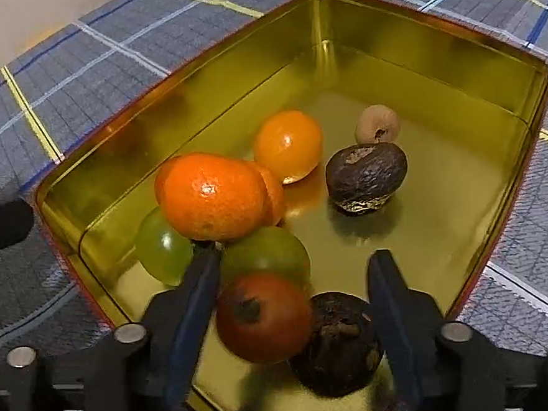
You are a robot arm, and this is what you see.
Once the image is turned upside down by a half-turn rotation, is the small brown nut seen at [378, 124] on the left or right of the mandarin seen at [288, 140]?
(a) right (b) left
(b)

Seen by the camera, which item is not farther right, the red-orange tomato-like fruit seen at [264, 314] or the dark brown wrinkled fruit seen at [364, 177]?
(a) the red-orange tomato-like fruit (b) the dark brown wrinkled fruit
(a)

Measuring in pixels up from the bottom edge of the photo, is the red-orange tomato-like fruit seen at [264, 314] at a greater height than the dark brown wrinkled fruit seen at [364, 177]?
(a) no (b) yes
(a)

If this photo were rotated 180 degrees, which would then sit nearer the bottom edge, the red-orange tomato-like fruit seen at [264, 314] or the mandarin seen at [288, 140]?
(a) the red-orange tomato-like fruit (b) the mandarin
(b)

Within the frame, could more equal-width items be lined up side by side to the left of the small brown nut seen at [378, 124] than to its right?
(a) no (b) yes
(b)

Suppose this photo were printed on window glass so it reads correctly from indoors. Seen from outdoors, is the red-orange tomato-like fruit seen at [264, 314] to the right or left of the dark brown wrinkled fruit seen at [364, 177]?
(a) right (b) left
(a)

